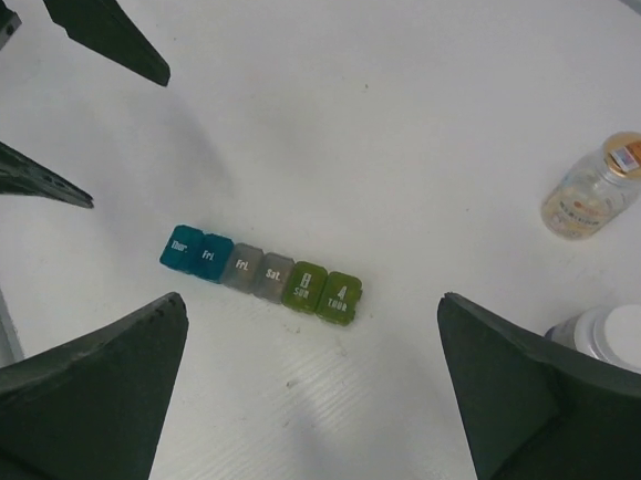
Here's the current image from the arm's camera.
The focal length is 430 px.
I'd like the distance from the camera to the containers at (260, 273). The camera is 35.9 cm from the containers at (260, 273).
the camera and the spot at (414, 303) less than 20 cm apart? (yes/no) No.
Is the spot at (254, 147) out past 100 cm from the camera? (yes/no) No.
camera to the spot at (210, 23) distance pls The depth is 51.1 cm.
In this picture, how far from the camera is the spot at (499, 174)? Its depth is about 40.5 cm.
